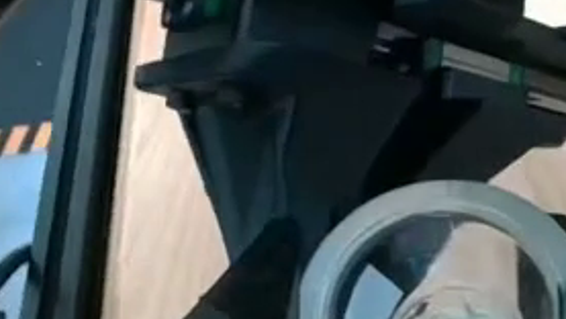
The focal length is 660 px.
Operator: The spot at pixel (379, 158) — depth in mm?
Robot: 123 mm.
Operator: What distance separates the spot at pixel (148, 277) from the spot at pixel (379, 158) in mm?
Robot: 128 mm.
Operator: Please determine how far apart the spot at pixel (180, 178) and the spot at pixel (489, 33) are. Answer in mm.
Robot: 153 mm.
Operator: Does the spot at pixel (297, 146) lie farther from the camera than the spot at pixel (148, 277)? Yes or no?
Robot: No.
Operator: Given 500 mm, is the spot at pixel (180, 178) nearer the camera than that? Yes or no?
Robot: Yes.
Operator: Of the two, the spot at pixel (489, 33) and the spot at pixel (172, 287), which is closest to the camera?
Robot: The spot at pixel (489, 33).
Operator: I'd like the distance from the camera to the spot at pixel (332, 307). Answer in mm.
Robot: 82 mm.
